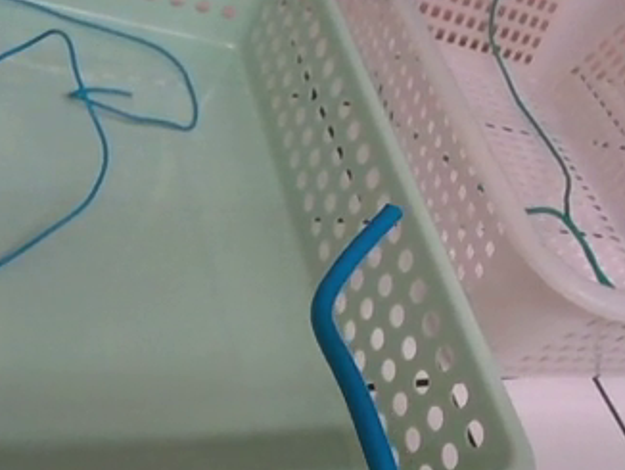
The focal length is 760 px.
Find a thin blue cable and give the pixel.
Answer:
[359, 398]

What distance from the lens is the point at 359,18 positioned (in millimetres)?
417

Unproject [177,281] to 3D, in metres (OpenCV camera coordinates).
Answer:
(-0.056, 0.020, 0.324)

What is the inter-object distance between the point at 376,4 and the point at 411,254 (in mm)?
160

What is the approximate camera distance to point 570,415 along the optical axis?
363 millimetres

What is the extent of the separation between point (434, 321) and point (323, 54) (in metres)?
0.15

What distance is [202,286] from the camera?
1.071 ft

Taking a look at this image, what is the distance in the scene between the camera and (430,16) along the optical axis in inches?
21.26

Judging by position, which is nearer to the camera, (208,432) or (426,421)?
(426,421)

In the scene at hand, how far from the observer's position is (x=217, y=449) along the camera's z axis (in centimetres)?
27.7

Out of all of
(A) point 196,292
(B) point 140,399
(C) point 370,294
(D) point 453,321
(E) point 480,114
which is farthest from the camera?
(E) point 480,114

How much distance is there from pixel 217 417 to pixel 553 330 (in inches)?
5.33

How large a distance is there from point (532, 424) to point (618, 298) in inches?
4.46

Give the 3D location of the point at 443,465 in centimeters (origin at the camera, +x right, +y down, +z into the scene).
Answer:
(4.4, 7.7, 24.8)

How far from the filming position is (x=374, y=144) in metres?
0.32

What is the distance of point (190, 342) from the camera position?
30.5 cm

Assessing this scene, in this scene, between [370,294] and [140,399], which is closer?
[140,399]

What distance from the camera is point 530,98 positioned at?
1.899 ft
